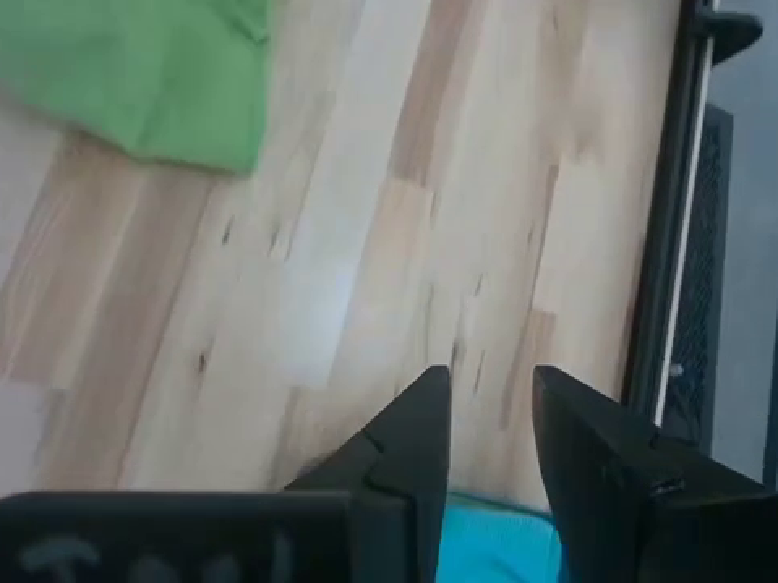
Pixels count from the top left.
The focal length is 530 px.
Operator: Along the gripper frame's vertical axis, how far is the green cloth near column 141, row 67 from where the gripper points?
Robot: up: 7.3 cm
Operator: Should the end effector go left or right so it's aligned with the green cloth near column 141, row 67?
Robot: left
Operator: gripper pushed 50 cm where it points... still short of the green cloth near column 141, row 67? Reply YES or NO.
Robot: NO
